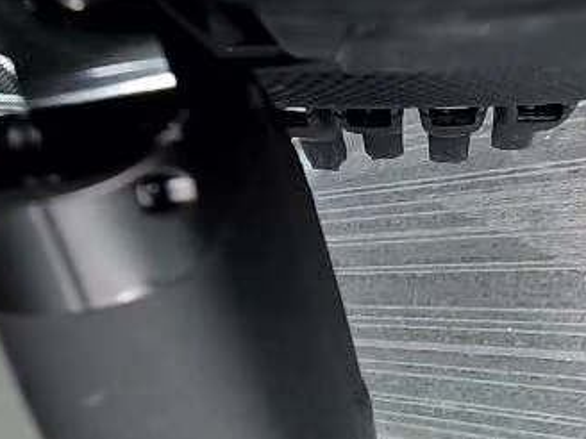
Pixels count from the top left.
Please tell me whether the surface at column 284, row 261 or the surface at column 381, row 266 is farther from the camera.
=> surface at column 381, row 266
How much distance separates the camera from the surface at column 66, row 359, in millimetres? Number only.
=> 55
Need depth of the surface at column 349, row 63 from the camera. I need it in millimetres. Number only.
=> 70
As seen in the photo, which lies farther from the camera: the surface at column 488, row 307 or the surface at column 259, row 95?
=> surface at column 488, row 307
